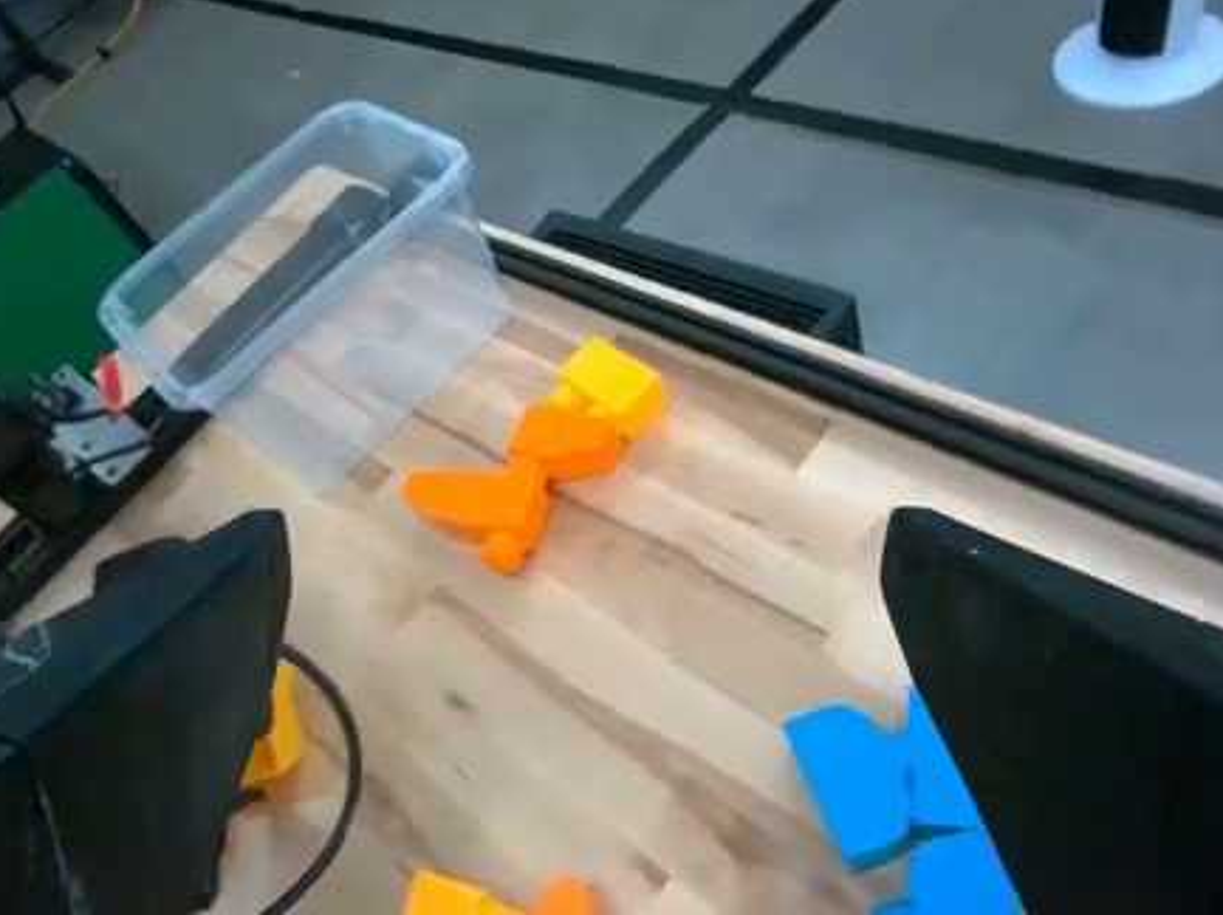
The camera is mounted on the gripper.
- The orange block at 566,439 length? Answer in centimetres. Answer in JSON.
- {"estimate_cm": 7.0}
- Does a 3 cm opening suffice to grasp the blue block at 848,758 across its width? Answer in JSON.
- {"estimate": false}
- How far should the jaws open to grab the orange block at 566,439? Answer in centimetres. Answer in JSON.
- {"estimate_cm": 4.5}
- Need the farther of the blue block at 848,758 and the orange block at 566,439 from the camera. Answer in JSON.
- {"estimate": "orange block"}
